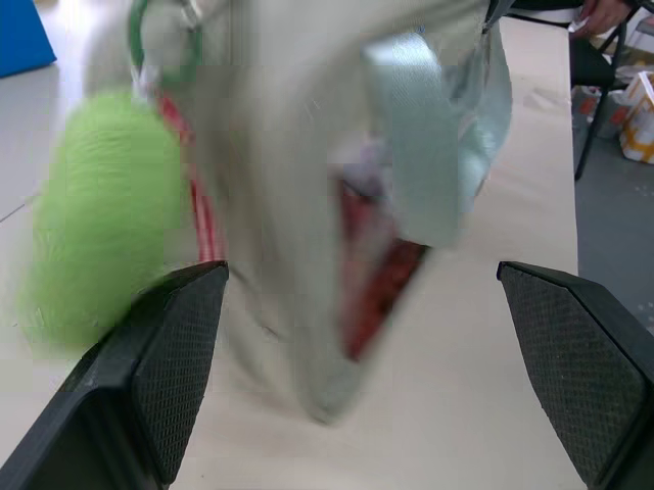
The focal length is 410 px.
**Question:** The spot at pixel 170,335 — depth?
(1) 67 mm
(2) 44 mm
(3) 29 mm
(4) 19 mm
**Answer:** 1

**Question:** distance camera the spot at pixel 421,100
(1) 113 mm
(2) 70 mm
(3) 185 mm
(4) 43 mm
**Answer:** 1

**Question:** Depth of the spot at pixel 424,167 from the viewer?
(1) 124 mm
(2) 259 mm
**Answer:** 1

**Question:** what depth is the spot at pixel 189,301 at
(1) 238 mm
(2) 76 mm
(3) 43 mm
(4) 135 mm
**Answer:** 2

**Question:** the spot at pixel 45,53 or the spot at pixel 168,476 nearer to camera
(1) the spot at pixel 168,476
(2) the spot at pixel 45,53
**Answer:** 1

